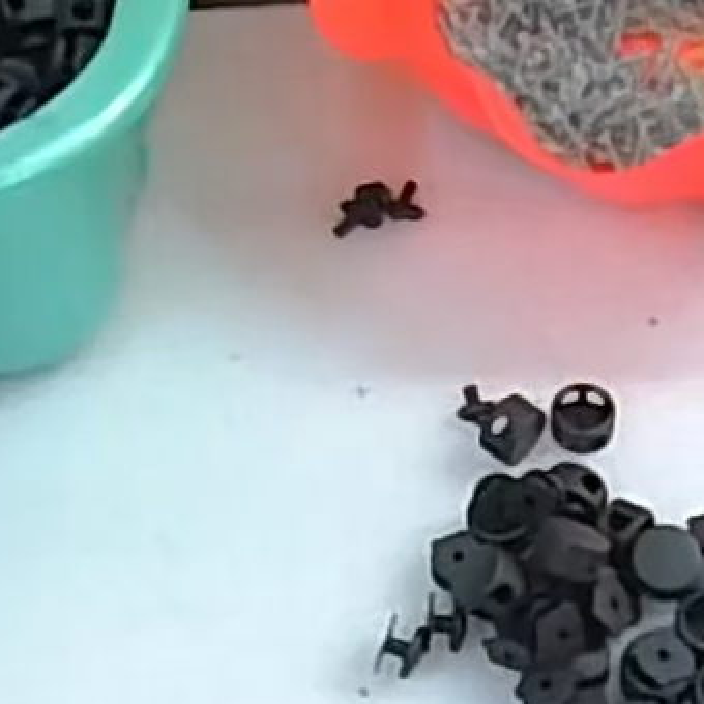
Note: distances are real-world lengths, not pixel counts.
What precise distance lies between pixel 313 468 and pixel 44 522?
0.227 feet

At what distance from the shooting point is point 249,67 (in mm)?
475

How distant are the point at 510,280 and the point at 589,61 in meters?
0.089

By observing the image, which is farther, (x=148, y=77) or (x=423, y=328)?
(x=423, y=328)

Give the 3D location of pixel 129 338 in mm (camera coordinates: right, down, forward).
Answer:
(-61, -4, 414)

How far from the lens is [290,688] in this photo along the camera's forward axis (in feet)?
1.133

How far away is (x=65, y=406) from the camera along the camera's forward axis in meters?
0.402

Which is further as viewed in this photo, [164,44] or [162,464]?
[162,464]

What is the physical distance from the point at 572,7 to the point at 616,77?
0.032m

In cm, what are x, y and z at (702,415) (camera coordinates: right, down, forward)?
(9.4, 1.7, 38.1)

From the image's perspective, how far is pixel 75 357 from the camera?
0.409 metres

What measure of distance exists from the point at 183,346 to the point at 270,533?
0.066 m

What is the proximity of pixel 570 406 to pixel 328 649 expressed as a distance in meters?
0.090

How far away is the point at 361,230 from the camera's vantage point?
43.2 centimetres

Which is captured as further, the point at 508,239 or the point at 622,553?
the point at 508,239

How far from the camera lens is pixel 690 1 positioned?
0.478 m

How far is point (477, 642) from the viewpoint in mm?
342

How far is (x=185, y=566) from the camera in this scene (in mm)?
370

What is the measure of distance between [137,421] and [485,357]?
3.75 inches

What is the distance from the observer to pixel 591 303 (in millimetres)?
407

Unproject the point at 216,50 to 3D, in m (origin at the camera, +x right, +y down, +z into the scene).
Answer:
(-0.043, -0.097, 0.480)
